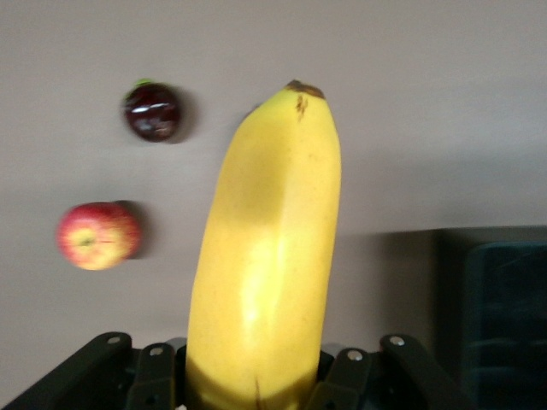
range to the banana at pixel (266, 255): 9 centimeters.
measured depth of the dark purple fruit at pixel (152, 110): 32 centimeters.
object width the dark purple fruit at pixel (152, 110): 6 centimeters.
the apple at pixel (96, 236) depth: 33 centimeters.
